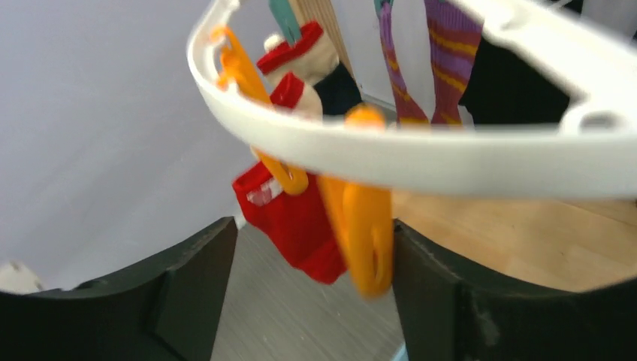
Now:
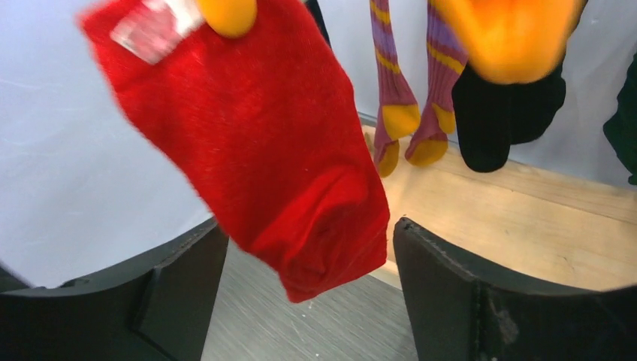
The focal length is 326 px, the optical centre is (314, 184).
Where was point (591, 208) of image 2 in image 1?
[596, 209]
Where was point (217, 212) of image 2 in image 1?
moved
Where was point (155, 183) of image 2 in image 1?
[217, 173]
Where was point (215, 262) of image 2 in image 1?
on the gripper
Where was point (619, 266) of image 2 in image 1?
[610, 263]
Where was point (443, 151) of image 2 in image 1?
hidden
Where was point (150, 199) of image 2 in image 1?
[214, 185]
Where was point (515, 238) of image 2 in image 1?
[519, 232]
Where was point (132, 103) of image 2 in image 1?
moved
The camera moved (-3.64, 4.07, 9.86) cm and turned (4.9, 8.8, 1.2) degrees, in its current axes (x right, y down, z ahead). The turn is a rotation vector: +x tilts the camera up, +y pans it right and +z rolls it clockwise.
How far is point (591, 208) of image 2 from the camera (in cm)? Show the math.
In image 1: (596, 209)
Lens distortion: small
Without the rotation = (596, 209) rotated by (-4.9, -8.8, -1.2) degrees = (521, 228)
Parallax in x = 521 - 591 = -70 px
Pixels from centre = 521 - 314 = 207 px
Depth = (focal length × move right - pixels from centre × move ahead) / parallax = (326 × (-3.64) - 207 × 9.86) / (-70) = (-1186.64 - 2041.02) / (-70) = -3227.66 / (-70) = 46.1 cm
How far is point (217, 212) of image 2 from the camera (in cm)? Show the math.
In image 1: it moved, so can't triangulate
Depth ≈ 9.8 cm
